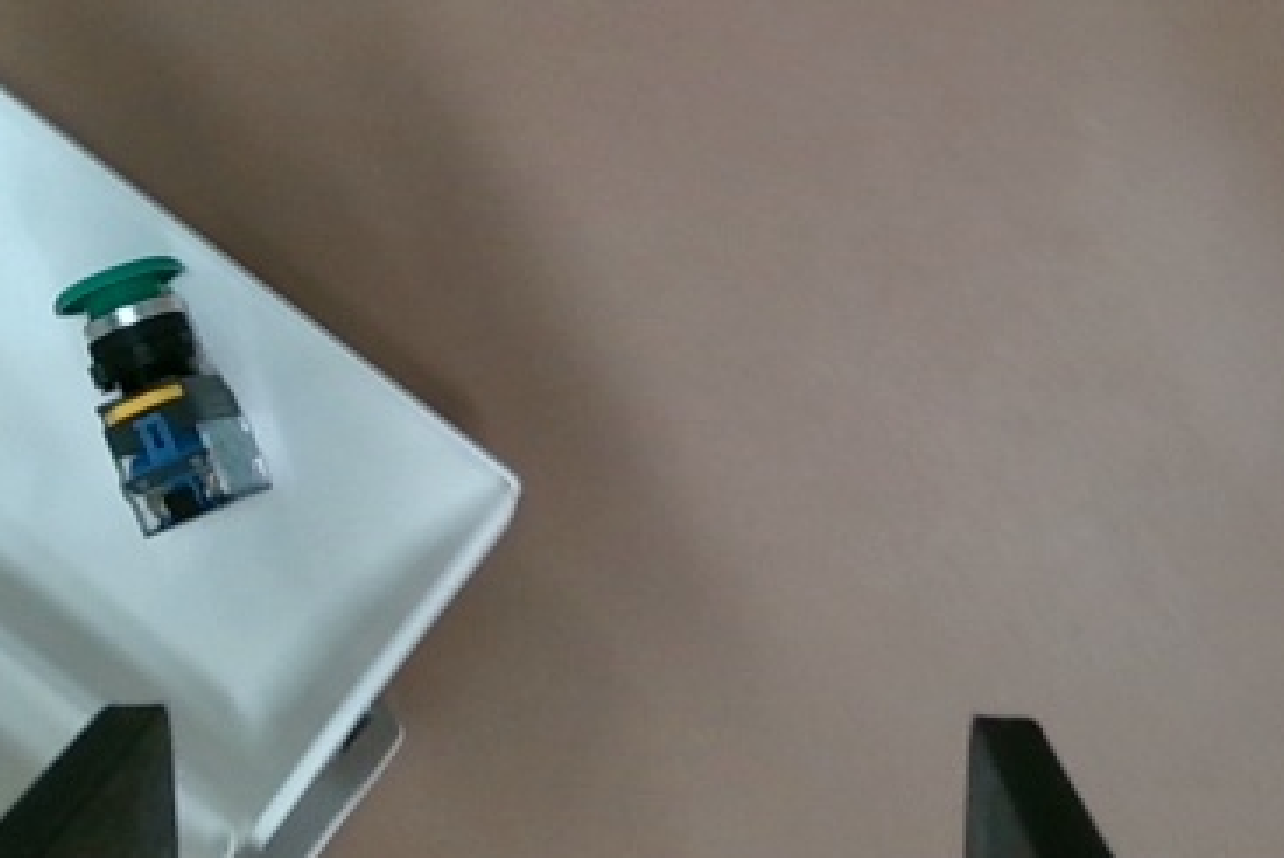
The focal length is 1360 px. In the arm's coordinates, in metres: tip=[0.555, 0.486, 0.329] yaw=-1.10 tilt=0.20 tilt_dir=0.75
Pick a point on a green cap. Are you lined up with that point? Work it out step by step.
Green cap: at (141, 278)
Where the gripper would land: (689, 489)
Offset right in the picture ≈ -0.153 m
Offset up in the picture ≈ 0.074 m
Picture right, in the arm's axes = (cos(yaw), sin(yaw)) = (cos(-1.10), sin(-1.10)) = (0.454, -0.891)
Picture up, in the arm's axes = (-sin(yaw), cos(yaw)) = (0.891, 0.454)
Move = offset right * picture right + offset up * picture up = -0.153 * (0.454, -0.891) + 0.074 * (0.891, 0.454) = (-0.004, 0.170) m
Target = tip + move = (0.555, 0.486) + (-0.004, 0.170) = (0.551, 0.656) m
Distance to move = sqrt((-0.004)^2 + 0.170^2) = 0.170 m
Lined up (within 0.02 m)? 0.170 >= 0.02, so no
